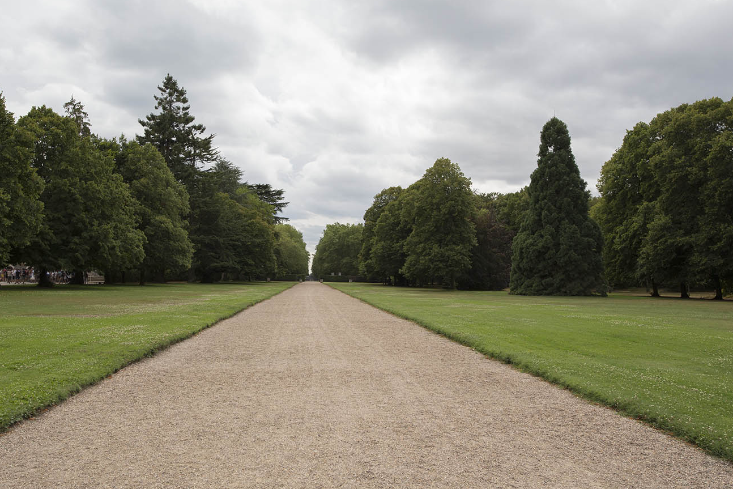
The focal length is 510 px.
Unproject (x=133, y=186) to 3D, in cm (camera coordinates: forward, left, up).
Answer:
(5112, 2394, 598)

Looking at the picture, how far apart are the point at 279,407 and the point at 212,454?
1.97 metres

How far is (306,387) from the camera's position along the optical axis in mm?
8392

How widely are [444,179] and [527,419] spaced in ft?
179

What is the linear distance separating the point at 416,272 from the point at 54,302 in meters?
41.8

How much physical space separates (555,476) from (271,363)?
676 cm

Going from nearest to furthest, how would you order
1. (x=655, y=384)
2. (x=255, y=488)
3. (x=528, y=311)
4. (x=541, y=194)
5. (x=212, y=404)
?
1. (x=255, y=488)
2. (x=212, y=404)
3. (x=655, y=384)
4. (x=528, y=311)
5. (x=541, y=194)

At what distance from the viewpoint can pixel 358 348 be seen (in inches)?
511

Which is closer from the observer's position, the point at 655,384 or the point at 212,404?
the point at 212,404

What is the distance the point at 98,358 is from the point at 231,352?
291cm

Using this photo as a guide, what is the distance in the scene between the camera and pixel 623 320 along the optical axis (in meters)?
20.8

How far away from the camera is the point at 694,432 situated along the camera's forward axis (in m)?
6.37

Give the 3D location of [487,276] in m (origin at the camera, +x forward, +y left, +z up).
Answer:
(68.61, -15.65, -4.22)

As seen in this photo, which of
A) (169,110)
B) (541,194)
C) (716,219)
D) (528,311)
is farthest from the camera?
(169,110)

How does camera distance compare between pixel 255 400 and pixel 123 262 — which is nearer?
pixel 255 400

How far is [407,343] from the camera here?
14.0 m

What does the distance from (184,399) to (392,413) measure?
3072 mm

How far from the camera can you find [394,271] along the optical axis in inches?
2981

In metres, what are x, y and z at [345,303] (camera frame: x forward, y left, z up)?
(32.36, 1.37, -3.74)

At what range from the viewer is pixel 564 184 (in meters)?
49.2

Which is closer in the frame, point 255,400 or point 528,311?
point 255,400

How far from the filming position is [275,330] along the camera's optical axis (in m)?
16.6

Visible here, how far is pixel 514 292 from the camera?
50484 millimetres
